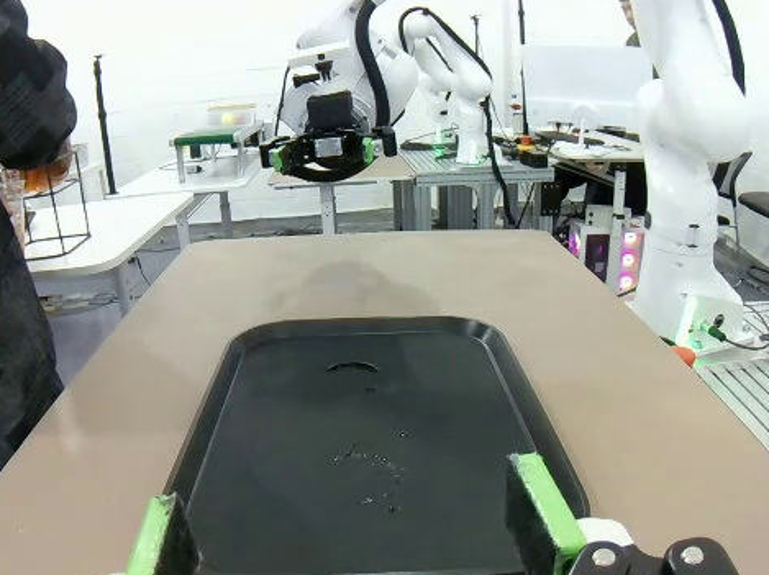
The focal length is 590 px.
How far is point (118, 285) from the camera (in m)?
1.096
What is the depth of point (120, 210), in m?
1.261
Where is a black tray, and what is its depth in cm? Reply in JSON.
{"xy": [348, 448], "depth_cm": 42.5}
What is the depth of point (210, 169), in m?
2.550
